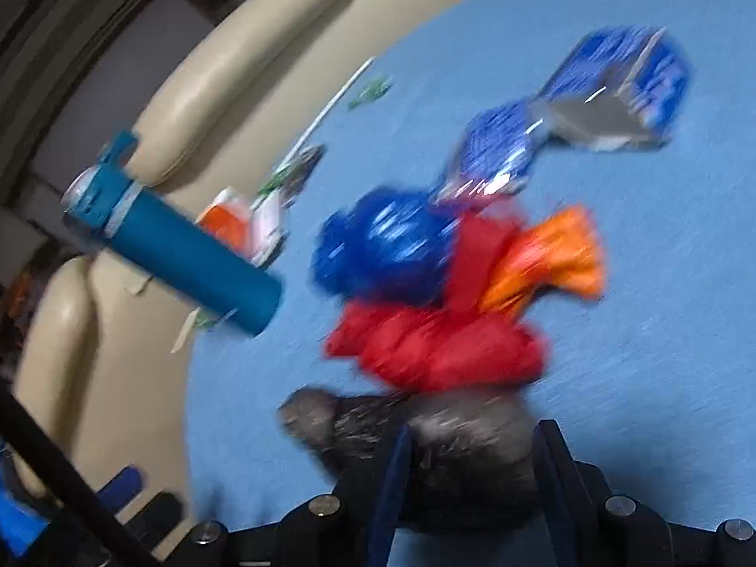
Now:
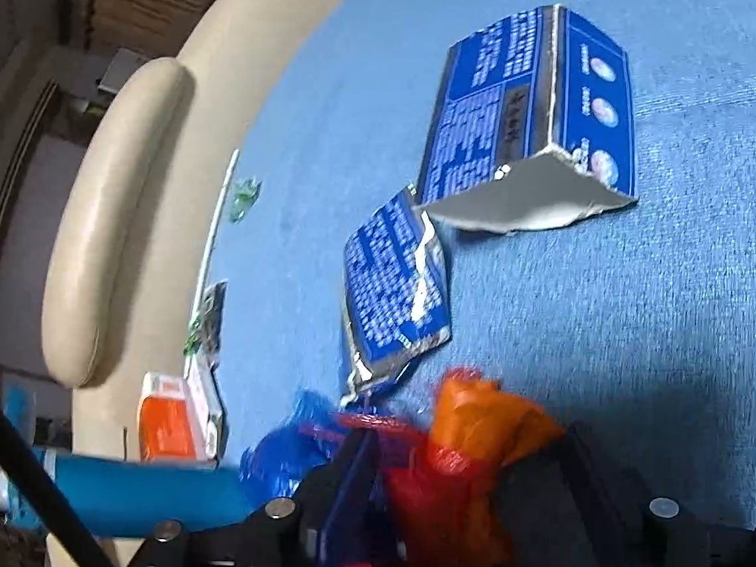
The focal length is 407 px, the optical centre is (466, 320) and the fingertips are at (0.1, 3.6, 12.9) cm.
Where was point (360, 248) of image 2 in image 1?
[481, 122]
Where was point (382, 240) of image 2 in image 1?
[499, 122]
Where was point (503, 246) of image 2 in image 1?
[572, 153]
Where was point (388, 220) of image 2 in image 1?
[507, 113]
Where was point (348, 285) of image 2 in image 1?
[462, 142]
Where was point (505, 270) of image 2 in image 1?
[568, 165]
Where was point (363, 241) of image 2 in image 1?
[485, 118]
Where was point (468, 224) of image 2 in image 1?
[561, 122]
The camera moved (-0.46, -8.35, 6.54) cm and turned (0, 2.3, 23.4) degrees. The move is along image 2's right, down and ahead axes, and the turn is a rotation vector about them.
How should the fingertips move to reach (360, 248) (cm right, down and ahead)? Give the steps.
Match in image 1: (481, 122)
Lens distortion: too large to triangulate
Estimated depth ≈ 16.9 cm
Right of the camera ≈ -4.6 cm
Down from the camera ≈ -3.1 cm
Offset = (right, down, depth) - fingertips = (-4.6, -3.1, 16.9) - (0.1, 3.6, 12.9) = (-4.7, -6.7, 4.0) cm
Is that point where the fingertips would close? no
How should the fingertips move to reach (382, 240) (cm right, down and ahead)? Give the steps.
Match in image 1: (499, 122)
Lens distortion: too large to triangulate
Estimated depth ≈ 16.3 cm
Right of the camera ≈ -3.5 cm
Down from the camera ≈ -3.3 cm
Offset = (right, down, depth) - fingertips = (-3.5, -3.3, 16.3) - (0.1, 3.6, 12.9) = (-3.6, -6.9, 3.4) cm
Is that point where the fingertips would close? no
